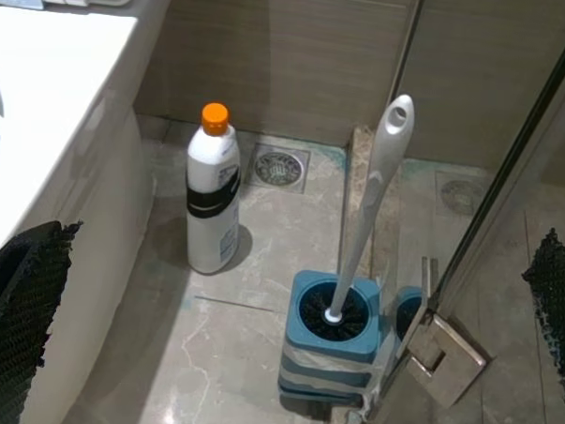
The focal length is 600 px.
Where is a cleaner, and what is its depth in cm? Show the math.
Position in the image: (214, 154)
Edges: (186, 188), (238, 188)
Size in pixels = 238 − 186 = 52 px
Physical size ≈ 6.8 cm
Distance = focal length × physical size / size in pixels = 600 × 6.8 / 52 = 78.5 cm
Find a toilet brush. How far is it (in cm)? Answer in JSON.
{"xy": [334, 332], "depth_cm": 65.9}
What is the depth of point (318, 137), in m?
1.06
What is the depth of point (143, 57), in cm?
59.9
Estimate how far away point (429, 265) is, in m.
0.49
